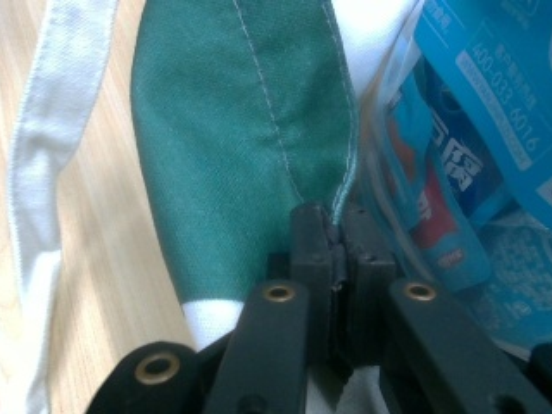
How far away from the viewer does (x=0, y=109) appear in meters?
0.23

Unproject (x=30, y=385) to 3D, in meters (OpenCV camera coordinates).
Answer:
(-0.110, 0.080, 0.172)

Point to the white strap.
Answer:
(47, 173)

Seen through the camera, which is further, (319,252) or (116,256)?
(116,256)

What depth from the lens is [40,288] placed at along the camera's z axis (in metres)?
0.19

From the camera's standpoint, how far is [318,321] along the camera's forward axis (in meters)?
0.08

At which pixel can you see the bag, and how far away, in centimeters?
[271,130], 13.4 centimeters

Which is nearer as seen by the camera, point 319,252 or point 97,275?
point 319,252

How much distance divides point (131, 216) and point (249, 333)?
0.17m

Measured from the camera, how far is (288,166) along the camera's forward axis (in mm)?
132

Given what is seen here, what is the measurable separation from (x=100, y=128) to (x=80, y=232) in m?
0.07

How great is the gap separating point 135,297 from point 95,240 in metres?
0.04

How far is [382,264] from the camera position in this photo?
3.05 inches

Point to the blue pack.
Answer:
(530, 104)

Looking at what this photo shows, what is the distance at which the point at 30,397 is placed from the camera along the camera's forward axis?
0.17 metres

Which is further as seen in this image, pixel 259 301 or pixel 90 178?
pixel 90 178

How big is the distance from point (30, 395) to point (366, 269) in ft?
0.57

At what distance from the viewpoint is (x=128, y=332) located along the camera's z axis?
0.19m

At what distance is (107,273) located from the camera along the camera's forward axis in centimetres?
19.9

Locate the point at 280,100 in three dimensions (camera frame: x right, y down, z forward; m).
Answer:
(0.002, -0.038, 0.133)
